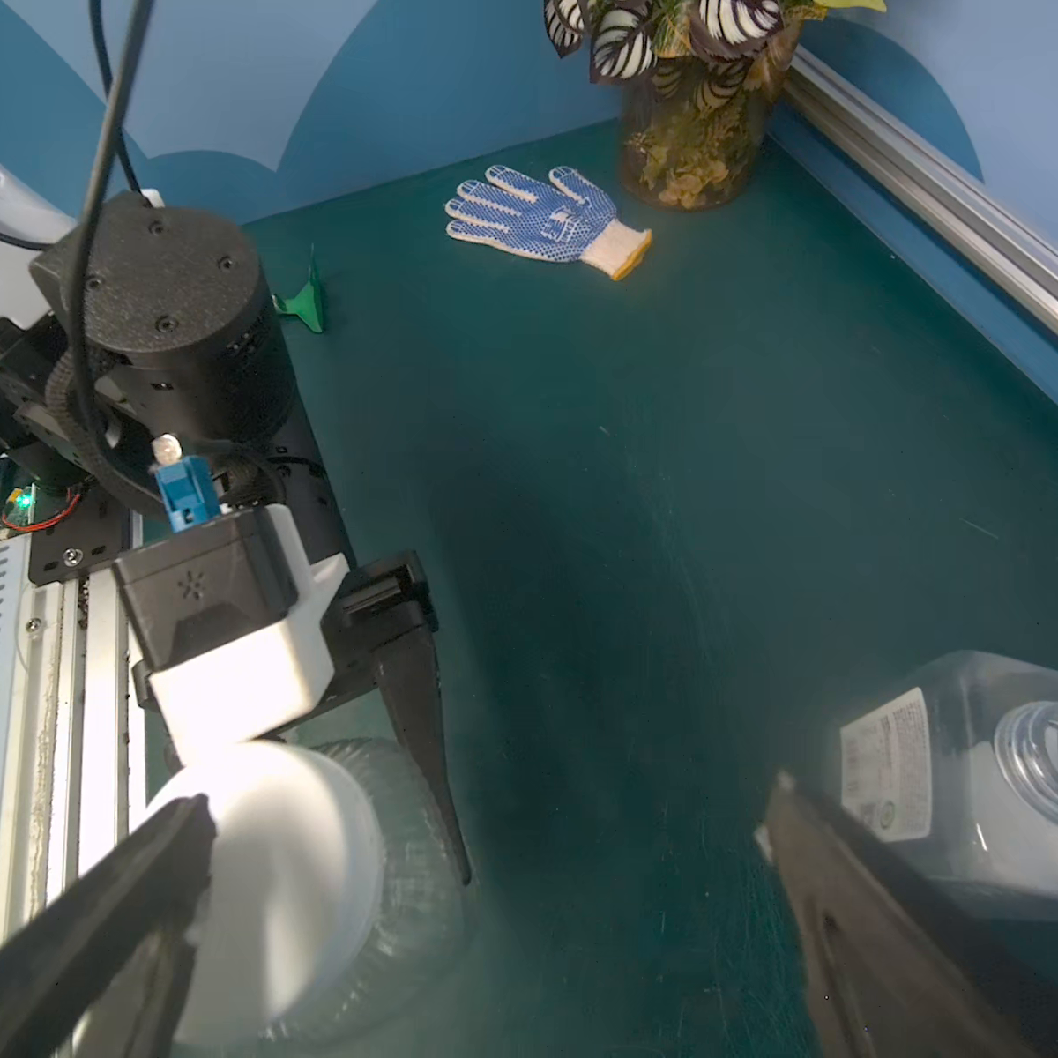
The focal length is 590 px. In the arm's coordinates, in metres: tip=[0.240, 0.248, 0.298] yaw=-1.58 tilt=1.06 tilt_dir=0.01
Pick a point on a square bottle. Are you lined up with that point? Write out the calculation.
Square bottle: pixel (993, 796)
Going straight down, the gripper lands at: (515, 902)
Offset right in the image ~ 0.177 m
Offset up in the image ~ 0.027 m
Image right, in the arm's axes = (cos(yaw), sin(yaw)) = (cos(-1.58), sin(-1.58)) = (-0.009, -1.000)
Image up, in the arm's axes = (-sin(yaw), cos(yaw)) = (1.000, -0.009)
Move = offset right * image right + offset up * image up = 0.177 * (-0.009, -1.000) + 0.027 * (1.000, -0.009) = (0.025, -0.177) m
New position = tip + move = (0.240, 0.248) + (0.025, -0.177) = (0.265, 0.071) m
Length of the move = sqrt(0.025**2 + (-0.177)**2) = 0.179 m
Lined up (within 0.02 m)? 0.179 >= 0.02, so no
